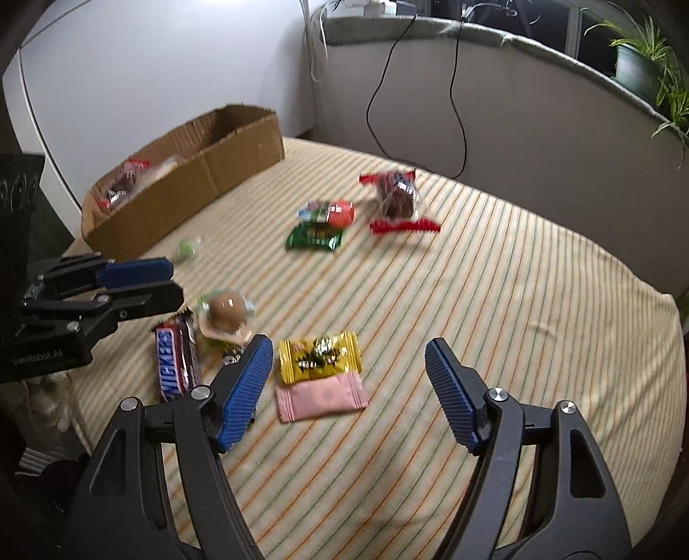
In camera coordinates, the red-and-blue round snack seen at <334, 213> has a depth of 8.3 inches.
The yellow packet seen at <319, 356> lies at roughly 5.9 inches from the camera.
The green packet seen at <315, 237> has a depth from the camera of 8.2 inches.
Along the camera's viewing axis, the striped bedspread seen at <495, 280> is 7.0 inches out.
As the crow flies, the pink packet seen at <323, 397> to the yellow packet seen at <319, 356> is 1.0 inches.
